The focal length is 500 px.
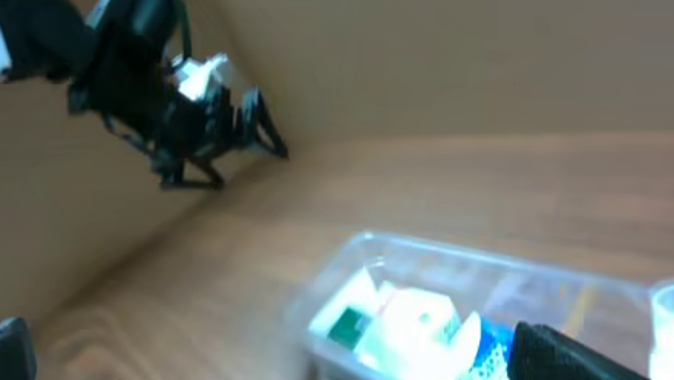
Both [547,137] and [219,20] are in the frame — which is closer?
[547,137]

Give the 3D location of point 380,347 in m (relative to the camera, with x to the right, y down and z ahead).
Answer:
(0.034, 0.128, 0.419)

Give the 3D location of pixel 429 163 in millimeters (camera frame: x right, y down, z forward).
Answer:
(143, -43, 800)

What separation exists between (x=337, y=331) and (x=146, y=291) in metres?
0.464

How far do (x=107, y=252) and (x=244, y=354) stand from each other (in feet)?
1.604

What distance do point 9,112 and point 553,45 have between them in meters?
0.851

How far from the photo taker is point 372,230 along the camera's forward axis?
0.697 meters

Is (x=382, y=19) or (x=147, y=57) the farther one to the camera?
(x=382, y=19)

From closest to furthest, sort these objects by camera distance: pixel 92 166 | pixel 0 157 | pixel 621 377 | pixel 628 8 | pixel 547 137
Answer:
1. pixel 621 377
2. pixel 628 8
3. pixel 547 137
4. pixel 0 157
5. pixel 92 166

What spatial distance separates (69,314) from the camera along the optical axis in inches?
32.44

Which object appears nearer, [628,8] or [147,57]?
[147,57]

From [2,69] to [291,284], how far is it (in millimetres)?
431

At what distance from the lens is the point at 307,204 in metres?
0.843

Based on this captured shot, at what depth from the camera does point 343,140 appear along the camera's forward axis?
102.1 centimetres

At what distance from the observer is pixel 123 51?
0.411 m

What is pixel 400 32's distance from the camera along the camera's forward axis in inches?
30.86

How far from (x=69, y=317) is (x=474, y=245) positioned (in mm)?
673

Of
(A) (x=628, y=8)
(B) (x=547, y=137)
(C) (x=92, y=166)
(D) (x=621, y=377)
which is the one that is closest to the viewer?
(D) (x=621, y=377)

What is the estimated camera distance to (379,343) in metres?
0.422

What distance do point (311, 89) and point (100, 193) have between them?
46.1 centimetres

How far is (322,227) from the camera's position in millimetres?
757

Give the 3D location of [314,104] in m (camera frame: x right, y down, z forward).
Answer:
(-0.048, -0.176, 1.019)

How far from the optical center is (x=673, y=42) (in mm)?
573
